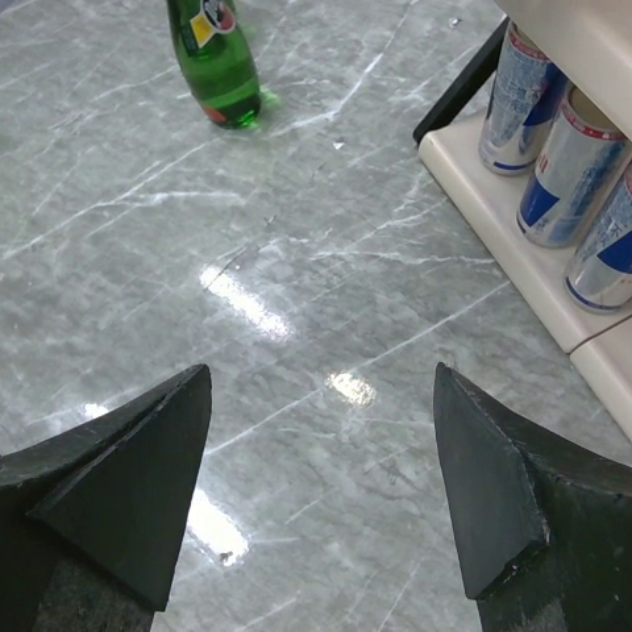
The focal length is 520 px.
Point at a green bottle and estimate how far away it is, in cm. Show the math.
Location: (212, 49)
Endpoints: (181, 71), (249, 49)
Apparent size = sqrt((249 - 181)^2 + (71 - 49)^2) = 71 px
Real size: about 6.6 cm
Distance from the camera = focal length * real size / apparent size = 520 * 6.6 / 71 = 48.3 cm
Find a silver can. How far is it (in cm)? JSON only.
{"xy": [528, 88], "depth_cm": 36.1}
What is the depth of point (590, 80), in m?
0.24
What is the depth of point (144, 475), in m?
0.10
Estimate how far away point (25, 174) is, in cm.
55.2
